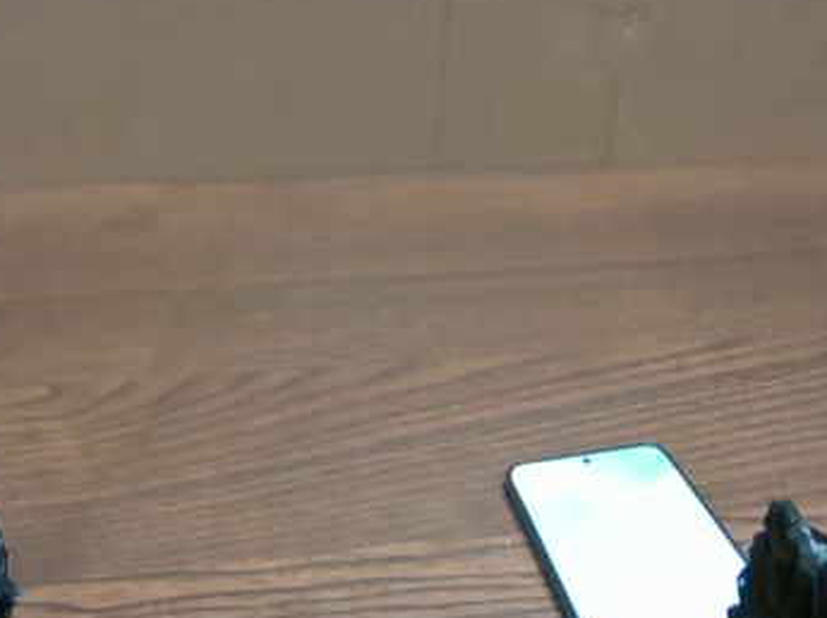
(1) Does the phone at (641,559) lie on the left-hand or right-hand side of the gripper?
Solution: right
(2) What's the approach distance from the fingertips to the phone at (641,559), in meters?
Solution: 0.15 meters
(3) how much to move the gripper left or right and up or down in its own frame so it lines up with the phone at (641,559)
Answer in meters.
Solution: right: 0.10 meters, down: 0.15 meters
